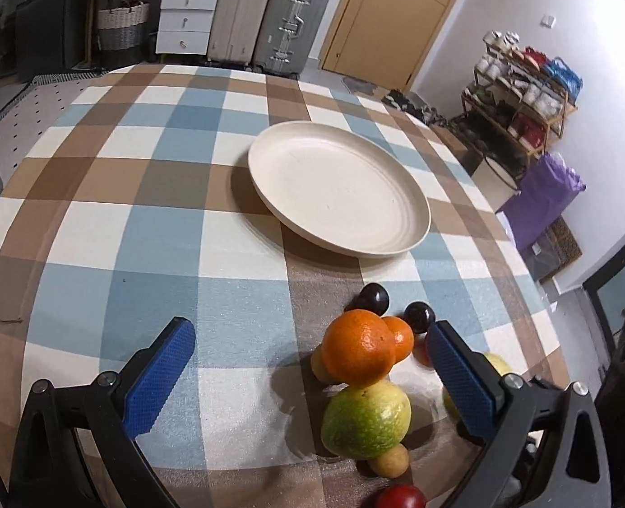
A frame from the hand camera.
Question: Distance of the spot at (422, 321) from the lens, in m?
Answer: Maybe 0.200 m.

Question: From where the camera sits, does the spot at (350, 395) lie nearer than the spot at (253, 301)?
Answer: yes

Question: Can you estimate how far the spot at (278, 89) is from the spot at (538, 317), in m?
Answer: 0.546 m or so.

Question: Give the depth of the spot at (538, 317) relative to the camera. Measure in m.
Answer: Close to 0.289 m.

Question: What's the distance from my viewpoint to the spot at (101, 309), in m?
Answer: Maybe 0.142 m.

